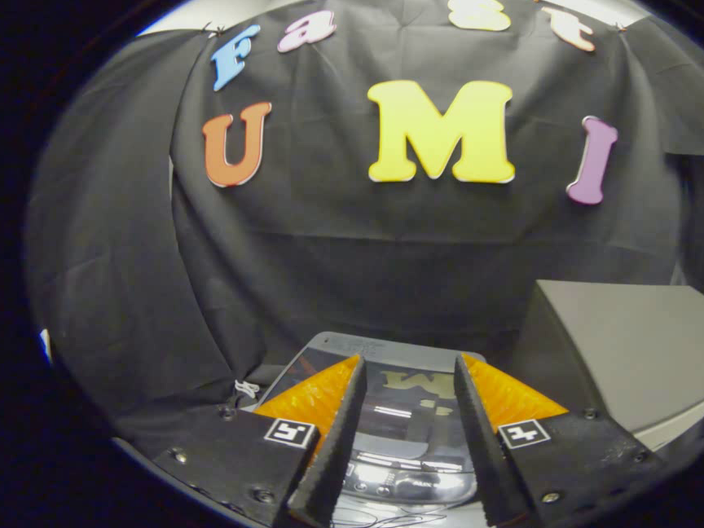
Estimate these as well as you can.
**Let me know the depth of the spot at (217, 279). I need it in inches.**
Estimated at 37.7 inches.

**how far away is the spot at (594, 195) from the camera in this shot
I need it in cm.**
It's about 45.5 centimetres away.

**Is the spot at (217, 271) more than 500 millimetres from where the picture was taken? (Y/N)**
Y

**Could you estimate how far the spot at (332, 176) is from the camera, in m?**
I'd estimate 0.672 metres.

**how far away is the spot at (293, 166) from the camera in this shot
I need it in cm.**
The depth is 69.5 centimetres.

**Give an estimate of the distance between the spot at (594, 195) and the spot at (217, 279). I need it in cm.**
Around 132.7 centimetres, point to point.

